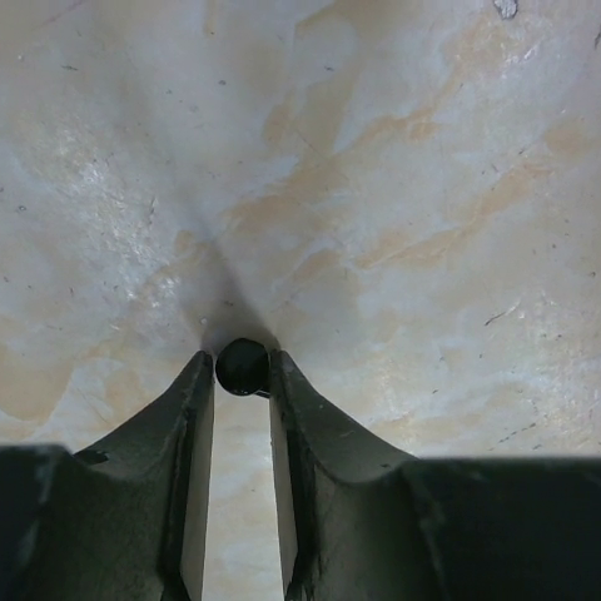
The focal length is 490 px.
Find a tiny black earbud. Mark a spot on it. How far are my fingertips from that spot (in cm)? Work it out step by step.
Where the fingertips would meet: at (243, 364), depth ≈ 14.9 cm
Tiny black earbud: at (242, 364), depth ≈ 14.3 cm
Ahead = object depth - fingertip depth = 14.3 - 14.9 = -0.6 cm
Right of the fingertips ≈ 0.0 cm
Down from the fingertips ≈ -0.1 cm
Straight-line distance = sqrt(ahead^2 + right^2 + down^2) = sqrt((-0.6)^2 + 0.0^2 + (-0.1)^2) = 0.6 cm
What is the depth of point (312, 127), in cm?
11.2
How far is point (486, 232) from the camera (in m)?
0.12
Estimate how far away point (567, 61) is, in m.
0.10
